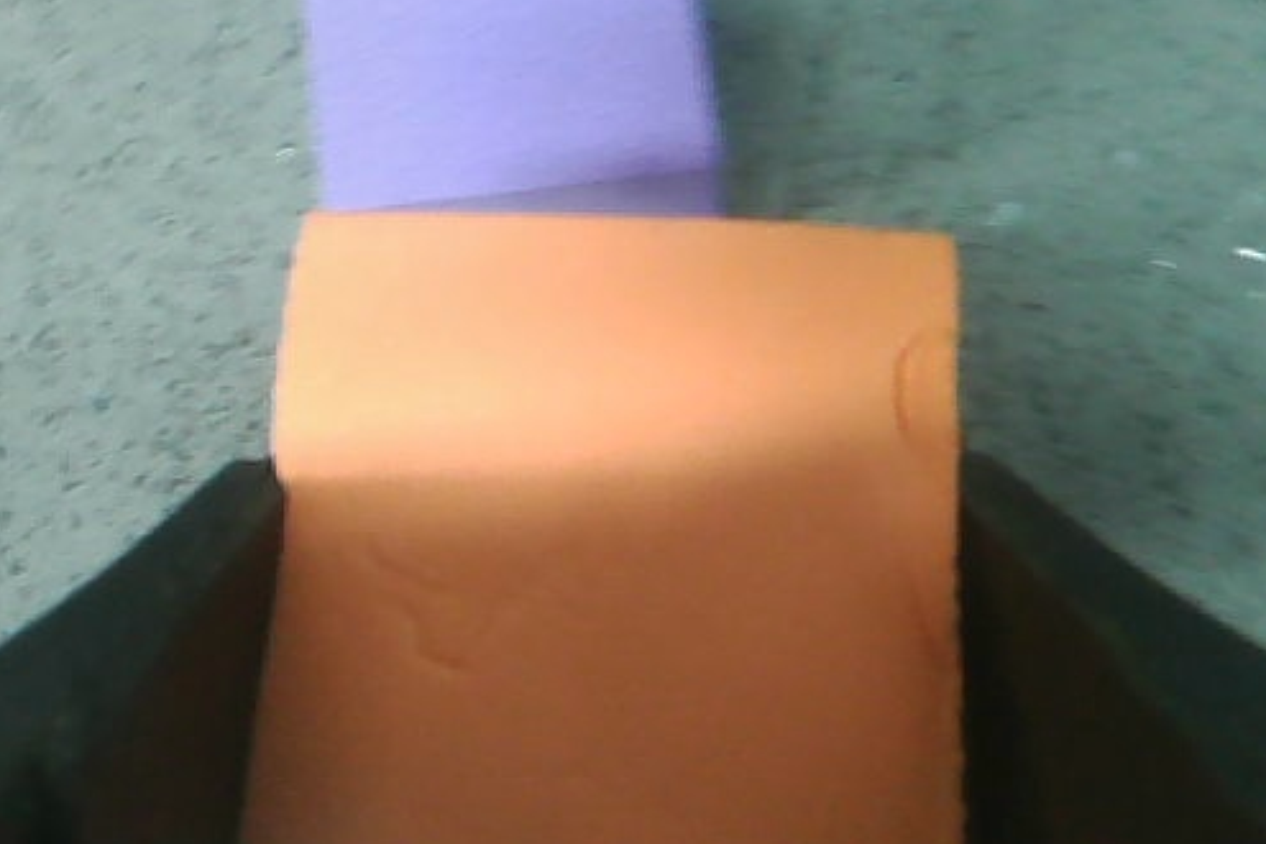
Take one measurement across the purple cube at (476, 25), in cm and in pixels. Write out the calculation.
Physical span ≈ 6.1 cm
Opposite edges: (309, 40), (698, 6)
Apparent span = √((698 - 309)² + (40 - 6)²) = 390 px
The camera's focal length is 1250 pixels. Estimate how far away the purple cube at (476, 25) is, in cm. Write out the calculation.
Distance from the camera = focal length × physical span / apparent span = 1250 × 6.1 / 390 = 19.6 cm
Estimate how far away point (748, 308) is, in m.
0.108
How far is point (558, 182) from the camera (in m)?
0.188
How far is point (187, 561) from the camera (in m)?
0.093
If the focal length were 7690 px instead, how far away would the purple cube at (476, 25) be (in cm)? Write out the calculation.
Distance from the camera = focal length × physical span / apparent span = 7690 × 6.1 / 390 = 120.3 cm
